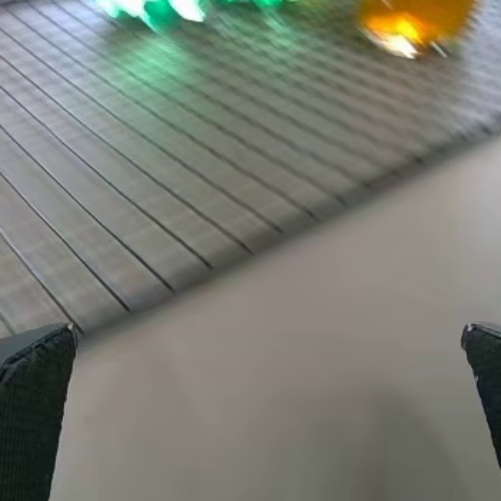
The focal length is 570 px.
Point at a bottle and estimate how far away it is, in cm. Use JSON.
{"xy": [416, 4], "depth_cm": 26.6}
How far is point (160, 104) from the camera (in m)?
0.24
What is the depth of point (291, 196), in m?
0.18
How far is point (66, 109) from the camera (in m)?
0.24
